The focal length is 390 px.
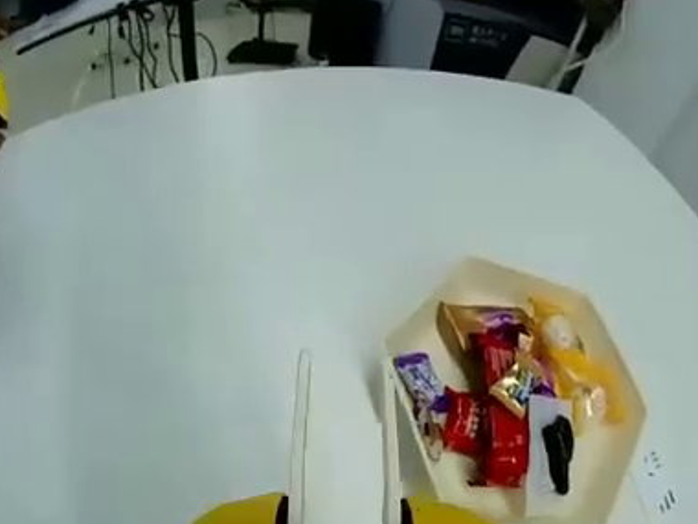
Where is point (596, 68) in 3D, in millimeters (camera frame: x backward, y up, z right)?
(-1866, 1291, 1535)

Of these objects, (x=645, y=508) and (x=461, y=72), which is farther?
(x=461, y=72)

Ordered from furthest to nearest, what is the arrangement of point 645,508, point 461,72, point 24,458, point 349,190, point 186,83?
point 461,72 → point 186,83 → point 349,190 → point 645,508 → point 24,458

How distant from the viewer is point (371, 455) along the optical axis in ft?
0.711

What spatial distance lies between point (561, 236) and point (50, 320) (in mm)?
503

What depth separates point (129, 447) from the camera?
0.635 ft

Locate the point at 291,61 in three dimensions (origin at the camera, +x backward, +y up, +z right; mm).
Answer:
(-2470, 1436, -389)

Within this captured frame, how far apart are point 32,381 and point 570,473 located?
1.311 feet

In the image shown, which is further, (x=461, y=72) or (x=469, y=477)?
(x=461, y=72)

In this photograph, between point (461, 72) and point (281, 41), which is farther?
point (281, 41)

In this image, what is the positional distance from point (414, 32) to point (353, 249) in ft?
6.889

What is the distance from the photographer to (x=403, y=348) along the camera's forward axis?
0.250m

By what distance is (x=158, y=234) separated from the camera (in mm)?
309

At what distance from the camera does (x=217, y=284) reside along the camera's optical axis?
0.283 metres

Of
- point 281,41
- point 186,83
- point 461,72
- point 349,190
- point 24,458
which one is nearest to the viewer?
point 24,458

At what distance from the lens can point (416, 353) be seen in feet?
0.829

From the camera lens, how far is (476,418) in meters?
0.219

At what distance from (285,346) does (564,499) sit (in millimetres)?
225

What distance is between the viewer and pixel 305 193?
0.363m

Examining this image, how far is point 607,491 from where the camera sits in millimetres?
186

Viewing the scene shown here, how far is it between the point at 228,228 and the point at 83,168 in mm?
221

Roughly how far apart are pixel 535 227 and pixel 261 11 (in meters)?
2.690

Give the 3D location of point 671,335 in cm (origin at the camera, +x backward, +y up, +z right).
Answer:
(-32.9, -6.5, 37.5)
